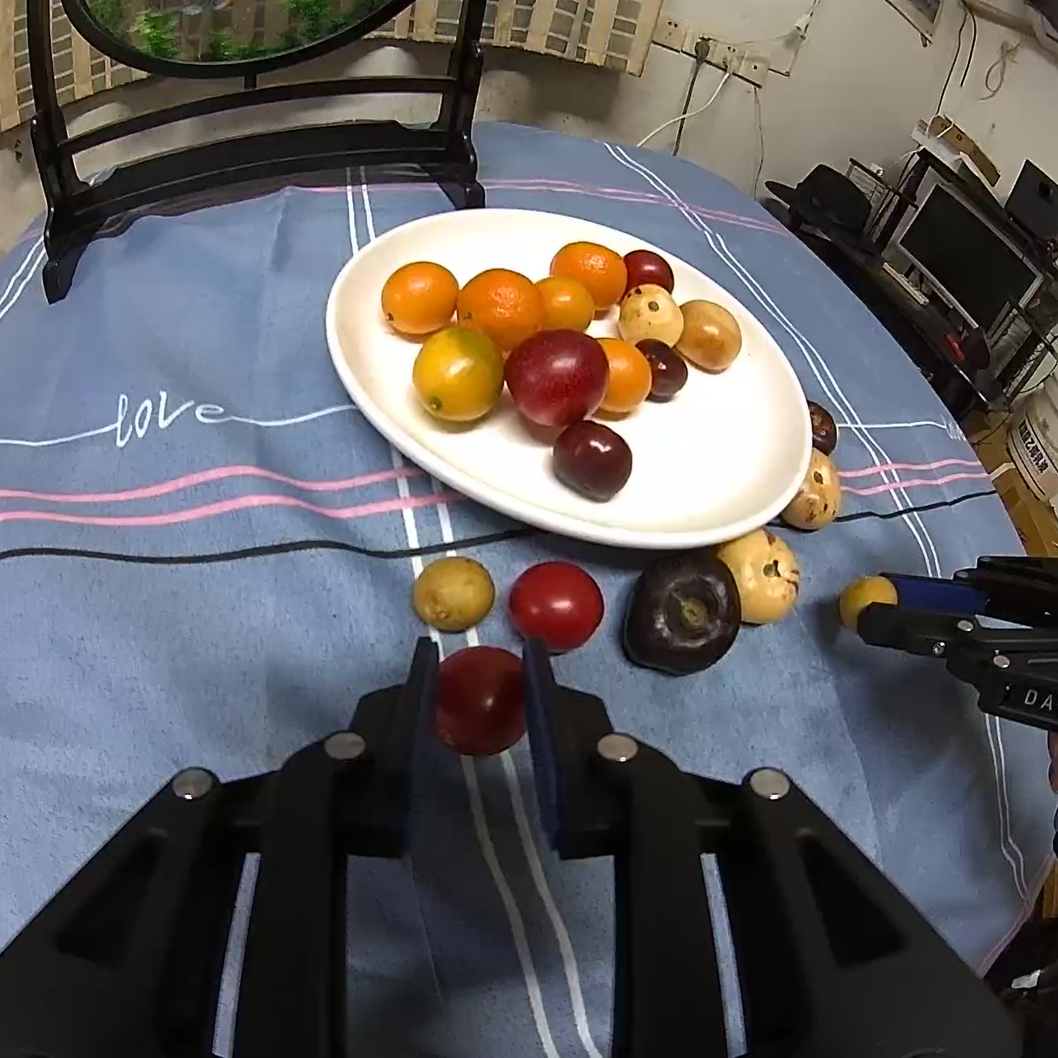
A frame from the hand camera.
Query: For a viewer looking at a mirror reflection of this photo, which item sits on the left-hand side, the red fruit at pixel (480, 700) or the dark purple fruit at pixel (682, 611)?
Result: the dark purple fruit
Query: Imagine wiping the image blank with a sideways stroke beginning at the right border. Does the blue cloth at pixel (150, 642) vanish ahead of the centre point?
Result: no
